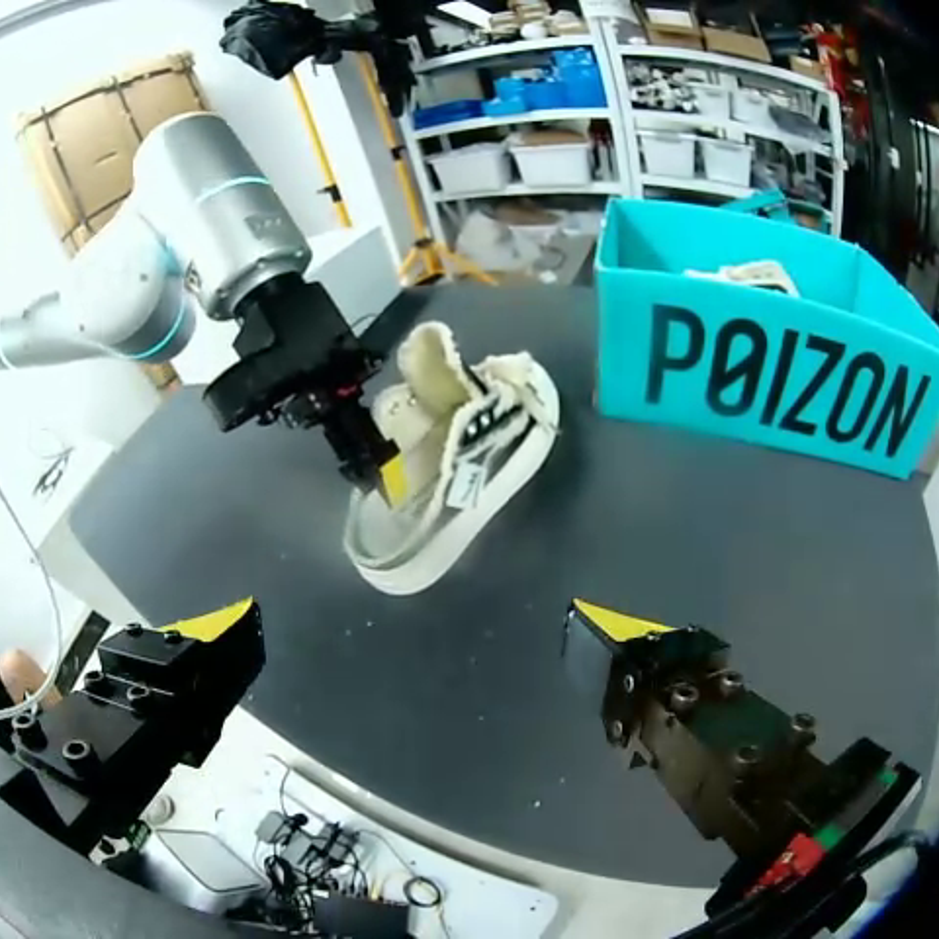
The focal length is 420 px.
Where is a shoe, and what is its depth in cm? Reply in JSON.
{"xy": [474, 431], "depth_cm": 30.5}
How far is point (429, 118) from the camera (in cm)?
172.2
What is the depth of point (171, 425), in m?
0.631
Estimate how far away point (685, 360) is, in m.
0.289
